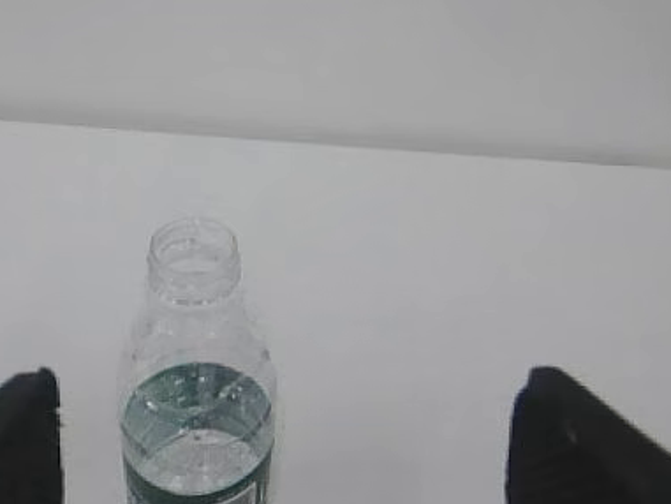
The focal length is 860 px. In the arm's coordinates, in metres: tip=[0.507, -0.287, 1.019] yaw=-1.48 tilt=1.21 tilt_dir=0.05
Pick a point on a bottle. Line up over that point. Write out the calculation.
Bottle: pixel (198, 425)
Going straight down, the gripper lands: below the image
Offset right in the image ≈ -0.011 m
Offset up in the image ≈ 0.093 m
Image right, in the arm's axes = (cos(yaw), sin(yaw)) = (cos(-1.48), sin(-1.48)) = (0.091, -0.996)
Image up, in the arm's axes = (-sin(yaw), cos(yaw)) = (0.996, 0.091)
Move = offset right × image right + offset up × image up = -0.011 × (0.091, -0.996) + 0.093 × (0.996, 0.091) = (0.092, 0.019) m
New position = tip + move = (0.507, -0.287) + (0.092, 0.019) = (0.599, -0.268) m
Length of the move = √(0.092² + 0.019²) = 0.094 m
Lined up already (within 0.02 m)? 0.094 ≥ 0.02, so no
